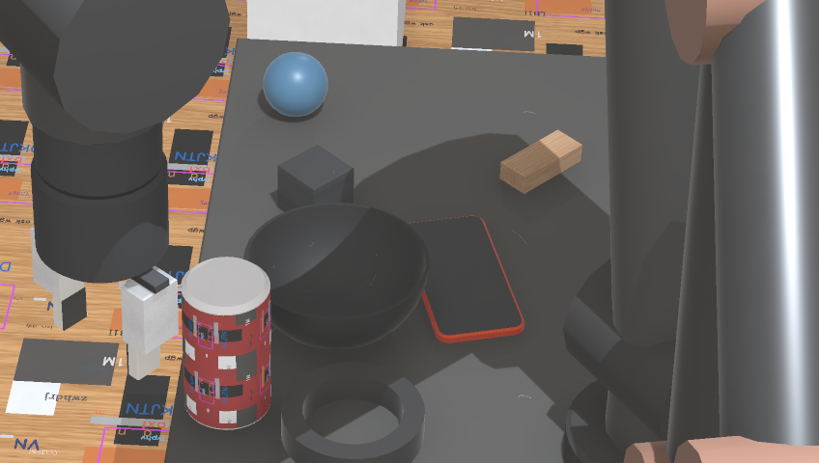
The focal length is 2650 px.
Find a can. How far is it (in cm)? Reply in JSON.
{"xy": [226, 342], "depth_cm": 194.5}
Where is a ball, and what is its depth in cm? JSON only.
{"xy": [295, 84], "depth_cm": 228.3}
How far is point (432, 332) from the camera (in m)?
2.100
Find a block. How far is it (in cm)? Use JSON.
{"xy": [314, 179], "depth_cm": 217.8}
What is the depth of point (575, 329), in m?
1.924
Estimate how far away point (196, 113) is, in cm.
384.6
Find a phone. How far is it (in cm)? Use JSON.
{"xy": [466, 282], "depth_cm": 213.8}
